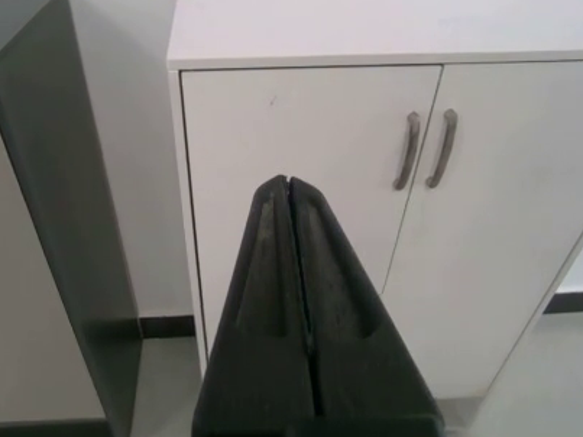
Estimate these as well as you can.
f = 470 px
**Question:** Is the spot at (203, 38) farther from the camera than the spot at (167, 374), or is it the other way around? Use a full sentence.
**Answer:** Seen from the camera, of the spot at (203, 38) and the spot at (167, 374) the further one is the spot at (167, 374).

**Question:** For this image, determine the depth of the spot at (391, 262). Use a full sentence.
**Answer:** Along the camera's viewing axis, the spot at (391, 262) is 63.7 centimetres out.

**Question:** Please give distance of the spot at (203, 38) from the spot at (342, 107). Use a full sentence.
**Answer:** Going straight from the spot at (203, 38) to the spot at (342, 107) covers 15.4 centimetres.

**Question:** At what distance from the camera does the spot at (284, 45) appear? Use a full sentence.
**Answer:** The z-distance from the camera to the spot at (284, 45) is 45.3 centimetres.

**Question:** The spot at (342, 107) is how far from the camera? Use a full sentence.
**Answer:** The camera's distance to the spot at (342, 107) comes out to 47.9 centimetres.

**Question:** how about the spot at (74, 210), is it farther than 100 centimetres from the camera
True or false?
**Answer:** False.

